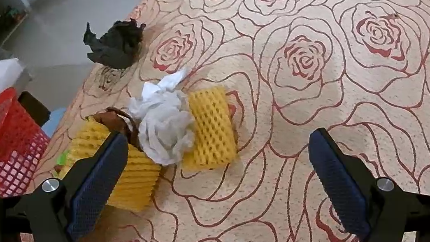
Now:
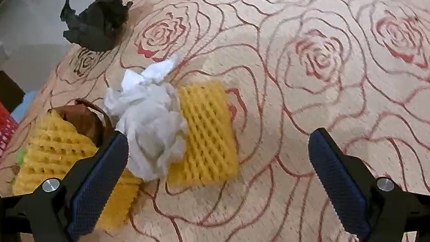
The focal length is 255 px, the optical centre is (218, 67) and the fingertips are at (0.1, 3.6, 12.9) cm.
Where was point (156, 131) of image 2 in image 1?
[170, 126]
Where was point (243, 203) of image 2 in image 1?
[242, 181]
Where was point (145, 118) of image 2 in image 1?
[162, 117]
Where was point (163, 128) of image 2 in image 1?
[175, 124]
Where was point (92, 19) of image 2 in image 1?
[113, 42]
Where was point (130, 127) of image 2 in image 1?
[150, 125]
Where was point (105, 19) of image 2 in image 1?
[124, 40]
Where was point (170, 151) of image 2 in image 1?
[182, 141]
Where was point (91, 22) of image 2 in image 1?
[112, 44]
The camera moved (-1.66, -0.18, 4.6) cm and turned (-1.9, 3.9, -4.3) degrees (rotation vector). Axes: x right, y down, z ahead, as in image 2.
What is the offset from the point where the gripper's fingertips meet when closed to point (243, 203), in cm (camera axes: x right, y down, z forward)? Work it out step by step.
Match in image 1: (242, 181)
Lens distortion: too large to triangulate
Depth: about 14.6 cm
Right of the camera: about 1.6 cm
Down from the camera: about 8.7 cm
From the fingertips = (right, down, depth) - fingertips = (1.6, 8.7, 14.6) - (0.1, 3.6, 12.9) = (1.5, 5.1, 1.7) cm
Between the fingers? no
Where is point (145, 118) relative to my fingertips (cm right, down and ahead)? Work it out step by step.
Match in image 1: (162, 117)
Lens distortion: small
Without the rotation = (162, 117) rotated by (1.9, -3.9, 4.3) degrees = (141, 104)
Shift in y = 104 - 118 = -14 px
Pixels from centre = 104 - 67 = 37 px
Depth = (focal length * move down - pixels from centre * move ahead) / shift = (255 * (-0.18) - 37 * 4.6) / (-14) = (-45.9 - 170.2) / (-14) = -216.1 / (-14) = 15.4 cm
Right of the camera: about -4.6 cm
Down from the camera: about 3.2 cm
From the fingertips = (right, down, depth) - fingertips = (-4.6, 3.2, 15.4) - (0.1, 3.6, 12.9) = (-4.7, -0.4, 2.5) cm
Between the fingers? no
